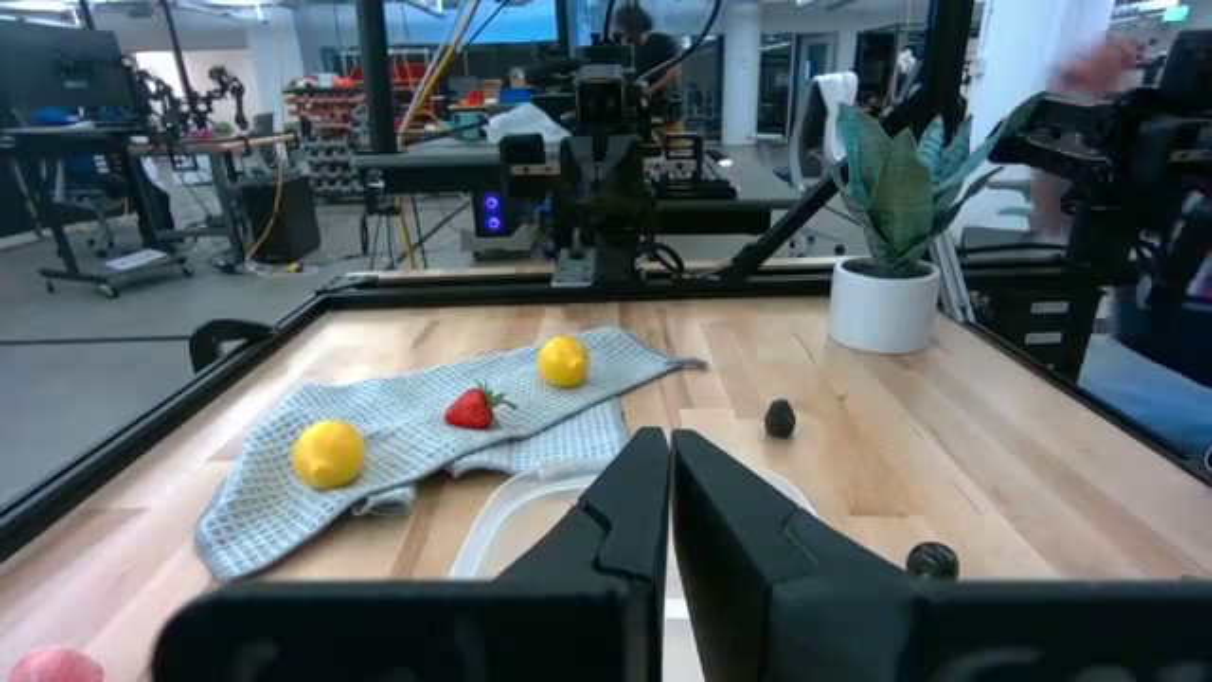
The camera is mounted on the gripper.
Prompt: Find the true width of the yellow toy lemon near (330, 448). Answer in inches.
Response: Roughly 1.7 inches

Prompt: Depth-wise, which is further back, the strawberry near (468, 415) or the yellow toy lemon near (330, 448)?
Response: The strawberry

